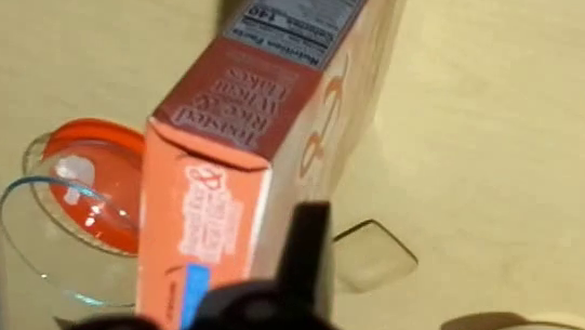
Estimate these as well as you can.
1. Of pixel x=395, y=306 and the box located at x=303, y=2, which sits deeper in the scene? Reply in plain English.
That's pixel x=395, y=306.
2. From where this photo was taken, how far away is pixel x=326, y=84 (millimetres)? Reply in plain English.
Approximately 335 millimetres.
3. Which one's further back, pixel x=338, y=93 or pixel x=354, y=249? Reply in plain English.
Pixel x=354, y=249 is deeper.
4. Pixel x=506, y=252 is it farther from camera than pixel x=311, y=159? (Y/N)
Y
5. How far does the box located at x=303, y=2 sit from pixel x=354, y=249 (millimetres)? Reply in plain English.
I'd say 377 millimetres.
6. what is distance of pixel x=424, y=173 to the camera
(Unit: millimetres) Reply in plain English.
Looks like 623 millimetres.
